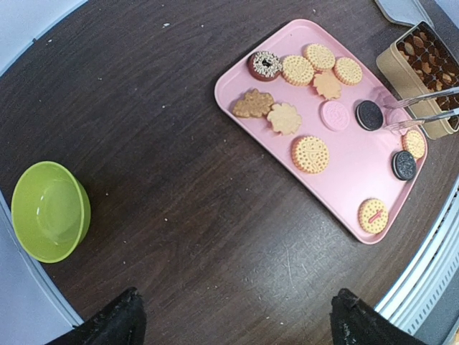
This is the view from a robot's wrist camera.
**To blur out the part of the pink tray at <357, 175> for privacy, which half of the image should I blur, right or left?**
Right.

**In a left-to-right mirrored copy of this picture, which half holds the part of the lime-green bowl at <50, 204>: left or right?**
Right.

